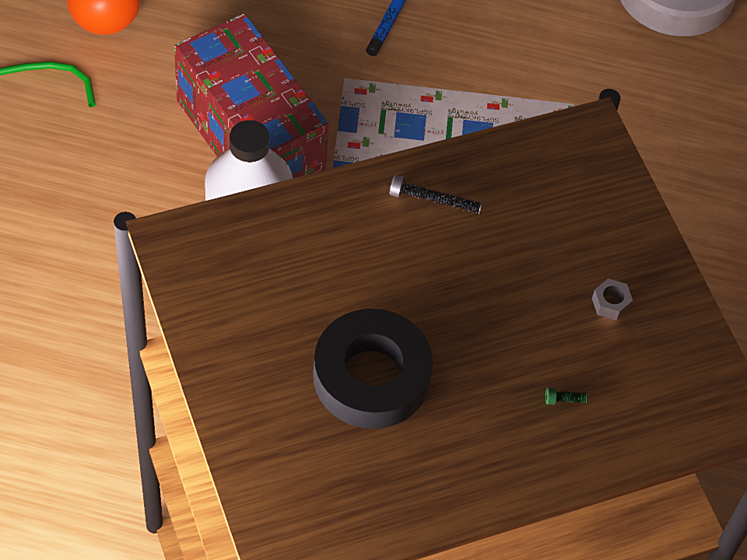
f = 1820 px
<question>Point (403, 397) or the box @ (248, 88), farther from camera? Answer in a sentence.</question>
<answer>I'd go with the box @ (248, 88).</answer>
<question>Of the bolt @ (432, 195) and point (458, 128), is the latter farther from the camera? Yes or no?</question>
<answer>yes</answer>
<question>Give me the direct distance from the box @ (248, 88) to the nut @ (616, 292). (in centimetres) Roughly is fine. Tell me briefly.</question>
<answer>~58 cm</answer>
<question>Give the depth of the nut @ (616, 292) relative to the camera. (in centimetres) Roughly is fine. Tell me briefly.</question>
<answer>Close to 104 cm.</answer>
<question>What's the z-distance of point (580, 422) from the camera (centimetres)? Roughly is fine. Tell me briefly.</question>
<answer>100 cm from the camera.</answer>
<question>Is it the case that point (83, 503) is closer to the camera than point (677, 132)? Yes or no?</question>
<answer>yes</answer>
